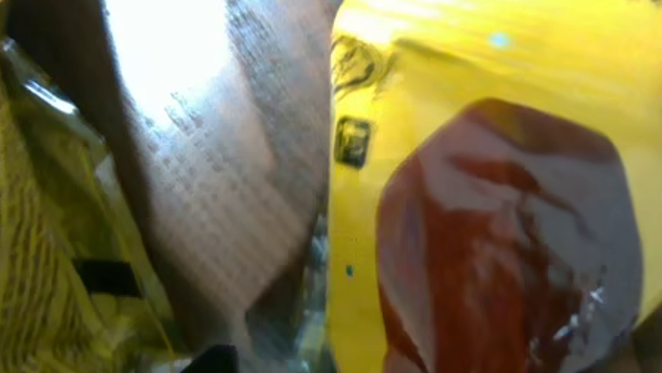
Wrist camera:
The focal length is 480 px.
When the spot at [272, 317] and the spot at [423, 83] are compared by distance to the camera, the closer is the spot at [423, 83].
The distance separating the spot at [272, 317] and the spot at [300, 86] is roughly 4.9 cm.
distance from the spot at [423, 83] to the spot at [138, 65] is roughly 4.1 cm
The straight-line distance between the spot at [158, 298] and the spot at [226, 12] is 5.8 cm.
